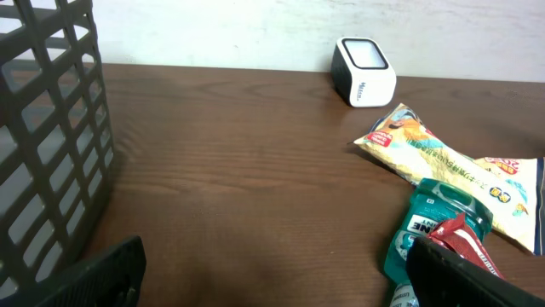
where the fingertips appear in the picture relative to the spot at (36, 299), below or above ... Above.
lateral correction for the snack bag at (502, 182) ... Right.
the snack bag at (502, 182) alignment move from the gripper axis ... Right: 24.8 cm and down: 8.5 cm.
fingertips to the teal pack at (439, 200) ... 24.9 cm.
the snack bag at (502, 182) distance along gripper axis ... 18.3 cm.
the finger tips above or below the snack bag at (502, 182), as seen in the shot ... Below.
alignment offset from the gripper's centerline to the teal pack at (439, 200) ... Right: 16.8 cm and down: 9.3 cm.
